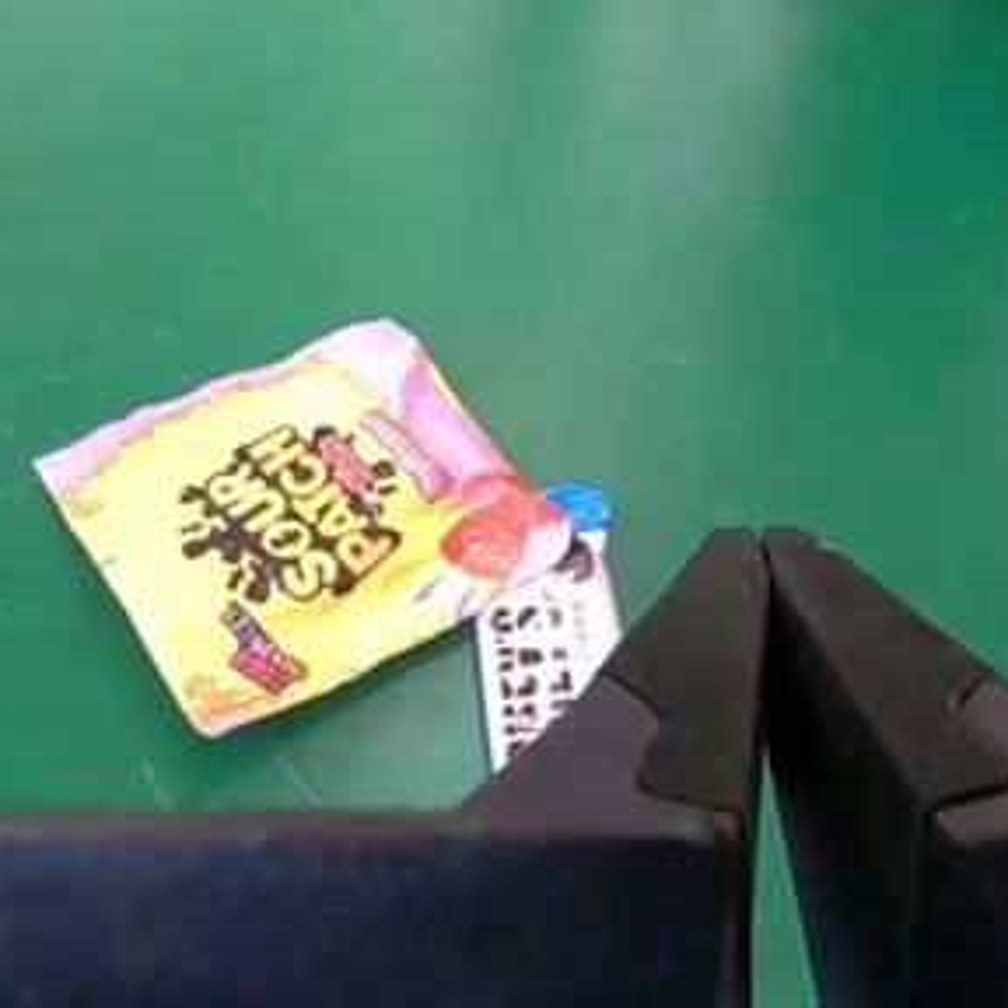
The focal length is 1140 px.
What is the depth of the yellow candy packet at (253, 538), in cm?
22.2
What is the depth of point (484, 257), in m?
0.285
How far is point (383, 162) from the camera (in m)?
0.296
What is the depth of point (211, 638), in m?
0.202
